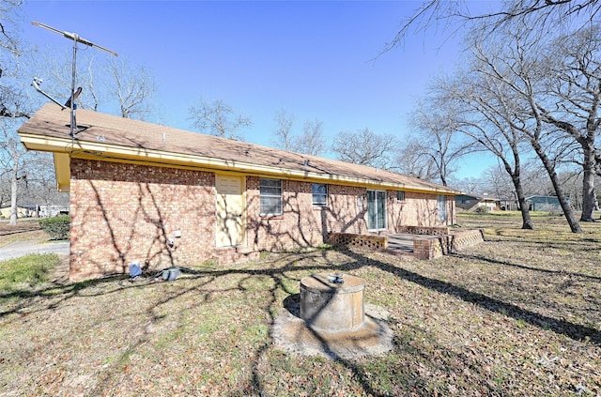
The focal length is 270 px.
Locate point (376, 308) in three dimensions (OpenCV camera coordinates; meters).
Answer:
(1.30, 1.89, 4.57)

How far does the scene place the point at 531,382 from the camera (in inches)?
108

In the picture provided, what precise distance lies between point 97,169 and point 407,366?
271 inches

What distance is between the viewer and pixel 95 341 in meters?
3.49

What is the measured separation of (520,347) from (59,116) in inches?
419

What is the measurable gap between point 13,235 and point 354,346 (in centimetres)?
2278

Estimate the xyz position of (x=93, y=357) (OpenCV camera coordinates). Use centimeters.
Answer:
(-245, 188, 314)

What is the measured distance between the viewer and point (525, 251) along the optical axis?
9352 mm

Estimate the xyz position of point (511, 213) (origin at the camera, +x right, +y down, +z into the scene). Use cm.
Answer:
(3067, 219, 3856)

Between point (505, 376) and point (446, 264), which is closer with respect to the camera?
point (505, 376)

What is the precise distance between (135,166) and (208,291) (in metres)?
3.57

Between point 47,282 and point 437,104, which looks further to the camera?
point 437,104

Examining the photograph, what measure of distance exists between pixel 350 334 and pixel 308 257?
450cm

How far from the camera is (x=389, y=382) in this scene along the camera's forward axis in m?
2.73

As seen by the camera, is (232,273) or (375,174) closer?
(232,273)

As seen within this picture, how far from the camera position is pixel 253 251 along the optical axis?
7.91m

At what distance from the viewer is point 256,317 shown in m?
4.17

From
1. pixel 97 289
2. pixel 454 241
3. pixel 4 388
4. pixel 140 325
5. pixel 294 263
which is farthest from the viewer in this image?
pixel 454 241

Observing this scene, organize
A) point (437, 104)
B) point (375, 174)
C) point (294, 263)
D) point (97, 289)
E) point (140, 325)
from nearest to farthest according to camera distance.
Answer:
1. point (140, 325)
2. point (97, 289)
3. point (294, 263)
4. point (375, 174)
5. point (437, 104)

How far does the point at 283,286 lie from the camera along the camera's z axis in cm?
552

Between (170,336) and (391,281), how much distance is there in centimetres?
452

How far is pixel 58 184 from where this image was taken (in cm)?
1380

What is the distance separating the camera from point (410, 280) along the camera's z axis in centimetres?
611
